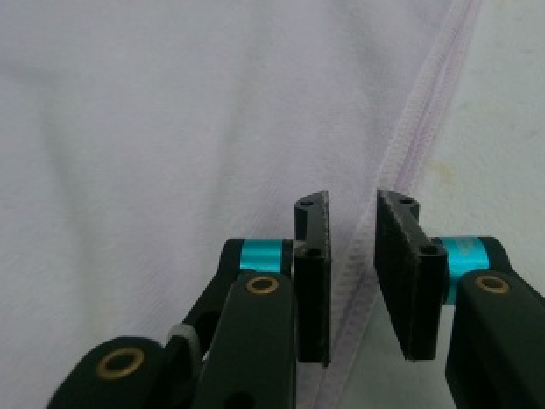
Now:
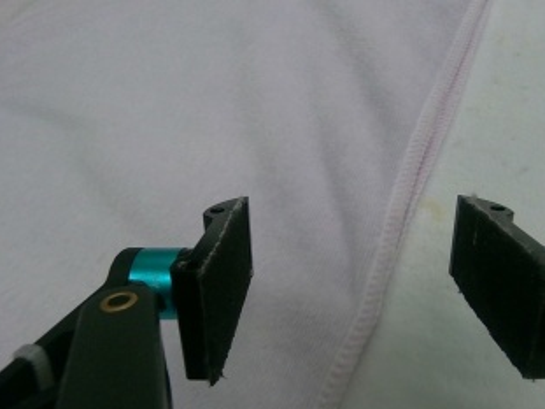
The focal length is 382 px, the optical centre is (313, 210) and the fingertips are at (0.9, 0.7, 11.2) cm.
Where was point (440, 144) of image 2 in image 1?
[445, 106]
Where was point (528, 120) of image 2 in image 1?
[534, 84]
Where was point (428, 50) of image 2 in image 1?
[426, 11]
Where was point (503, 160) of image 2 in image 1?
[511, 123]
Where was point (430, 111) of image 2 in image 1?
[428, 73]
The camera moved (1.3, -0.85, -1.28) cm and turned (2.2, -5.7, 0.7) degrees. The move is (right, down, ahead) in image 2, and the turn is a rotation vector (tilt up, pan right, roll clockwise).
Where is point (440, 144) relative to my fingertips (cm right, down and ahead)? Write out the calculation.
Match in image 1: (445, 106)
Lens distortion: small
Without the rotation = (445, 106) rotated by (-2.2, 5.7, -0.7) degrees = (486, 116)
Shift in x = 486 − 440 = 46 px
Pixels from centre = 486 − 313 = 173 px
Depth = (focal length × move right − pixels from centre × move ahead) ÷ shift = (382 × 1.3 − 173 × (-1.28)) ÷ 46 = (496.6 − (-221.44)) ÷ 46 = 718.04 ÷ 46 = 15.6 cm
Right of the camera = (x − centre x) × depth ÷ focal length = (440 − 313) × 15.6 ÷ 382 = 5.2 cm
Down from the camera = (y − centre y) × depth ÷ focal length = (144 − 210) × 15.6 ÷ 382 = -2.7 cm
From the fingertips = (right, down, depth) − fingertips = (5.2, -2.7, 15.6) − (0.9, 0.7, 11.2) = (4.3, -3.4, 4.4) cm
Is that point where the fingertips would close? no
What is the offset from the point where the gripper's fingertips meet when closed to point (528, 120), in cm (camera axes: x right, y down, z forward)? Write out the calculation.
Match in image 1: (534, 84)
Lens distortion: small
Without the rotation = (534, 84) rotated by (-2.2, 5.7, -0.7) degrees = (583, 89)
Shift in x = 583 − 528 = 55 px
Pixels from centre = 583 − 313 = 270 px
Depth = (focal length × move right − pixels from centre × move ahead) ÷ shift = (382 × 1.3 − 270 × (-1.28)) ÷ 55 = (496.6 − (-345.6)) ÷ 55 = 842.2 ÷ 55 = 15.3 cm
Right of the camera = (x − centre x) × depth ÷ focal length = (528 − 313) × 15.3 ÷ 382 = 8.6 cm
Down from the camera = (y − centre y) × depth ÷ focal length = (120 − 210) × 15.3 ÷ 382 = -3.6 cm
From the fingertips = (right, down, depth) − fingertips = (8.6, -3.6, 15.3) − (0.9, 0.7, 11.2) = (7.7, -4.3, 4.1) cm
Is that point where the fingertips would close? no
